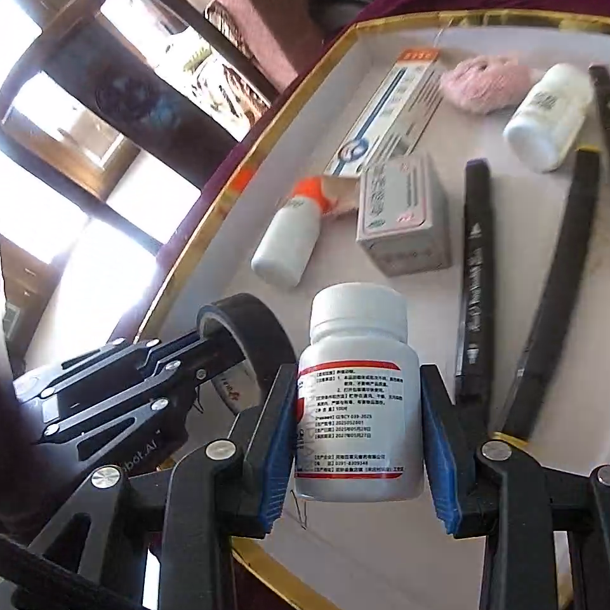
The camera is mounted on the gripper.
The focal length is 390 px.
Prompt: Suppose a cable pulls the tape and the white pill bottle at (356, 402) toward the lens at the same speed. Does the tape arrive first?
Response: no

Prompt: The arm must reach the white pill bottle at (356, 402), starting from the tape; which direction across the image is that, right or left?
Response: right

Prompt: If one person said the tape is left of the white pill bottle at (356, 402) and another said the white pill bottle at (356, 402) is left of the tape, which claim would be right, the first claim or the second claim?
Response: the first claim

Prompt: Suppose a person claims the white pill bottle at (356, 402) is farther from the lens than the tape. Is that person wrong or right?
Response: wrong

